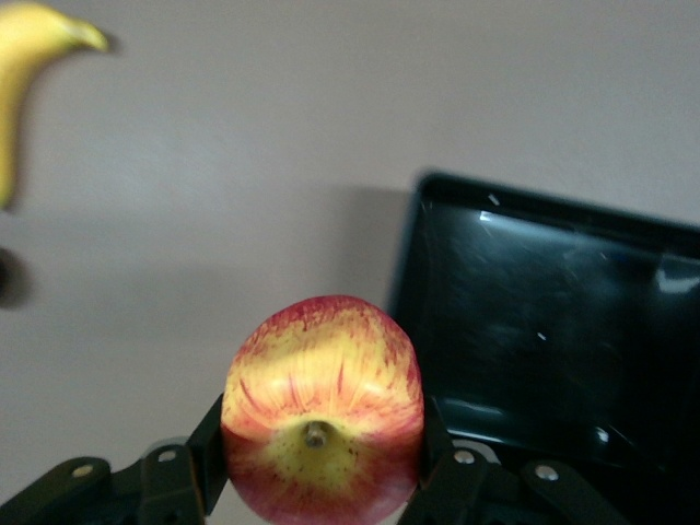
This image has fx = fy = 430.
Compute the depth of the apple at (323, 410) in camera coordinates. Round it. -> 12 centimetres
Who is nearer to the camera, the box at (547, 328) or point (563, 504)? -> point (563, 504)
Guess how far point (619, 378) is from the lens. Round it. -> 40 centimetres
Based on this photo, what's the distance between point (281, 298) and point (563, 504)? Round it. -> 33 centimetres
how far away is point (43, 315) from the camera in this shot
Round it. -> 41 centimetres
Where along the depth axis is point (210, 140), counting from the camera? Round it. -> 38 centimetres
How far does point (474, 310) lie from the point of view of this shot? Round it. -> 39 centimetres
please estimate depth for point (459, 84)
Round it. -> 37 centimetres
